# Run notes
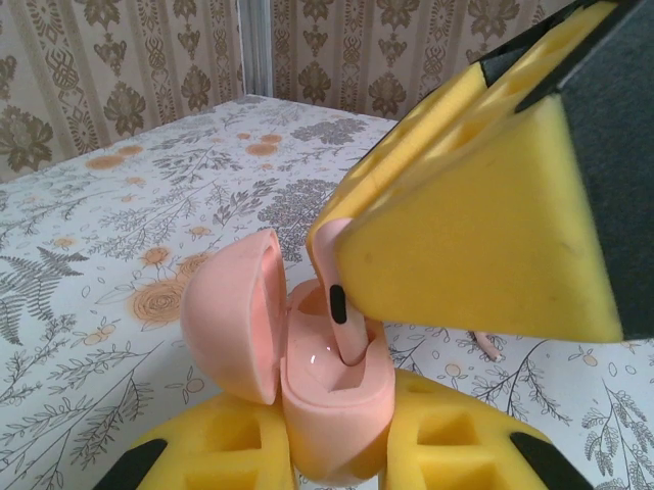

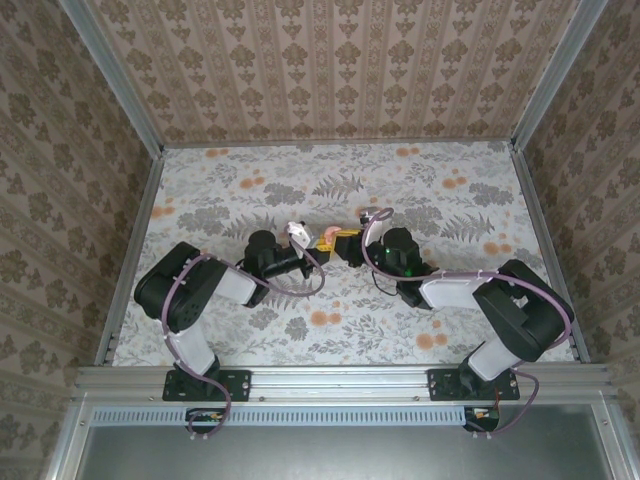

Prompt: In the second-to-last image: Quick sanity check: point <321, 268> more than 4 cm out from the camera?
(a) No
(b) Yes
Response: b

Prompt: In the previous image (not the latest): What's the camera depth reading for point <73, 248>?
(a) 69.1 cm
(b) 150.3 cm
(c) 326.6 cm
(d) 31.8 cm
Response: d

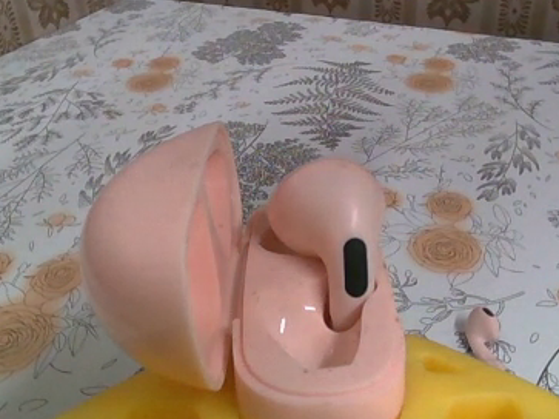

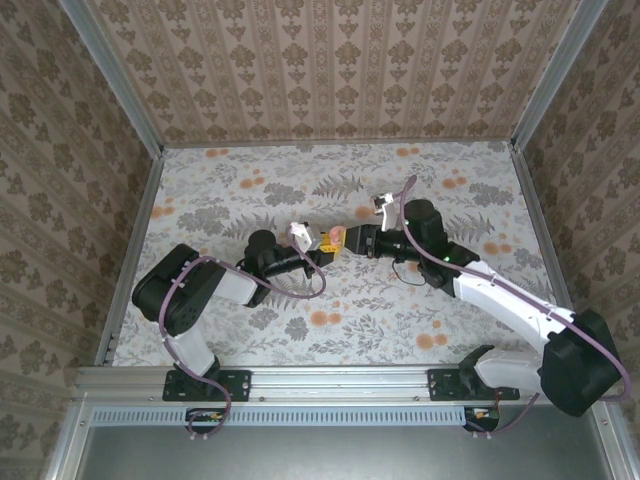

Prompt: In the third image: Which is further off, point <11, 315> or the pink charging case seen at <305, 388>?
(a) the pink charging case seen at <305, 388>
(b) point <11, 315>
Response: b

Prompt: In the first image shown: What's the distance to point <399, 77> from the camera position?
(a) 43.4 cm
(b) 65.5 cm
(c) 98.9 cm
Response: b

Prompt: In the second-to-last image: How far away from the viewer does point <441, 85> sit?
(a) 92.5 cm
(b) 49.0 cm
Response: b

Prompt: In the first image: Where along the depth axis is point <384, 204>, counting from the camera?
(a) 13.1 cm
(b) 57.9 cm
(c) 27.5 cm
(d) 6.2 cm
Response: d

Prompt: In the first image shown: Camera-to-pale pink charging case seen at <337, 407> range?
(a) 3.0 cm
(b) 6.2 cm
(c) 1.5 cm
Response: b

